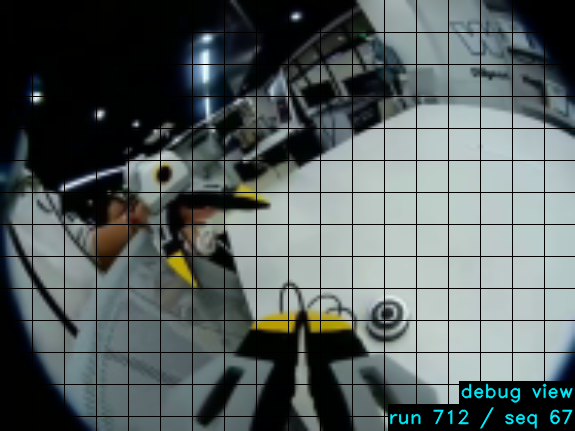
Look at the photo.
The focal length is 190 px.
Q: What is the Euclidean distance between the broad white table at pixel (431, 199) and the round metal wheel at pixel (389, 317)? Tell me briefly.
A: Estimated: 21.1 cm.
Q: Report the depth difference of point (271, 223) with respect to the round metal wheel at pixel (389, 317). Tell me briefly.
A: Roughly 27.1 cm.
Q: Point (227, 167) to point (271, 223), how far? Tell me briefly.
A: Roughly 372.4 cm.
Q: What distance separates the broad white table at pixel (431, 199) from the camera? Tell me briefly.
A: Looks like 24.9 cm.
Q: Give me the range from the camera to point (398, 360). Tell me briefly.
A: 11.7 cm.
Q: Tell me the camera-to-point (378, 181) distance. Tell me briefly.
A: Close to 35.5 cm.
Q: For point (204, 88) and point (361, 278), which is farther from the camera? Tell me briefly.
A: I'd go with point (204, 88).
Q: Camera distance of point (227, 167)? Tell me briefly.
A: Maybe 368.5 cm.
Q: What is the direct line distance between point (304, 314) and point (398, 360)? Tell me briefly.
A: Estimated: 11.5 cm.
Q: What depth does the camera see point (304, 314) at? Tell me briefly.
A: It's roughly 9.9 cm from the lens.
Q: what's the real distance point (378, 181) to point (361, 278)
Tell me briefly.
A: About 22.5 cm.
